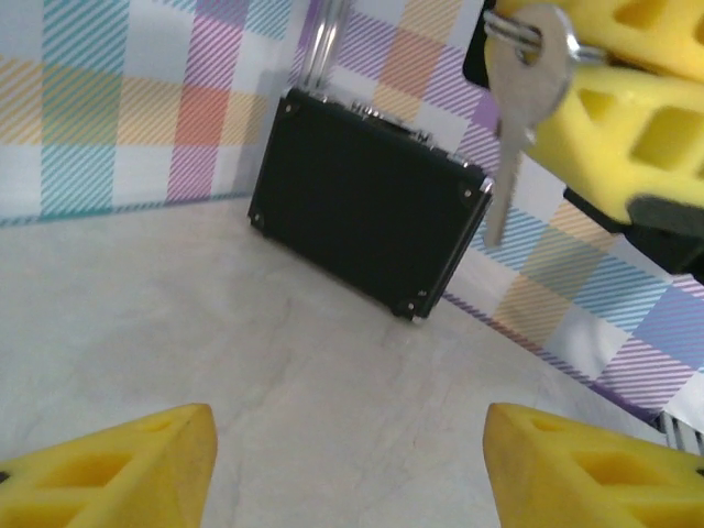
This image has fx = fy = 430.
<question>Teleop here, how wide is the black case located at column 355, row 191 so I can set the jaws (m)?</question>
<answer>Approx. 0.293 m.</answer>
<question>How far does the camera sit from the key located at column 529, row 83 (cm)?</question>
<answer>Approx. 6.6 cm.</answer>
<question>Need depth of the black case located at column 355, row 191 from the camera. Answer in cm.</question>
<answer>Approx. 54.3 cm.</answer>
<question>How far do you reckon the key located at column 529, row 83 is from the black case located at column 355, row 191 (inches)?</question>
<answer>Approx. 19.0 in.</answer>
